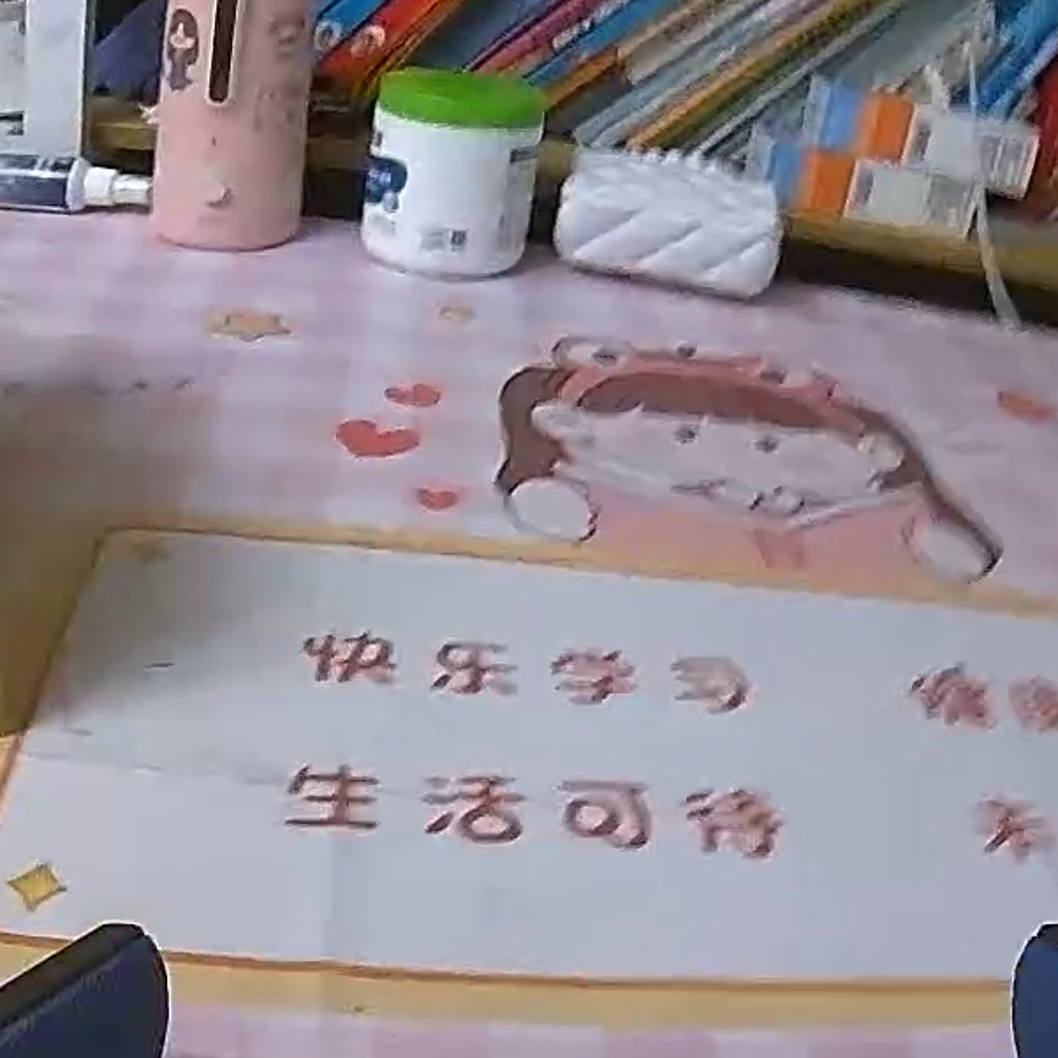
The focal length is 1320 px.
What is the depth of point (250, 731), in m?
0.36
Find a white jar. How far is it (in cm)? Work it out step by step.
Position in the image: (458, 141)
Edge pixels: (369, 165), (531, 185)
Apparent span = √((531 - 369)² + (185 - 165)²) = 163 px
Actual span ≈ 8.7 cm
Distance = focal length × actual span / apparent span = 1320 × 8.7 / 163 = 70.5 cm
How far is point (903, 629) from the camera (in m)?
0.46
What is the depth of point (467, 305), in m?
0.66
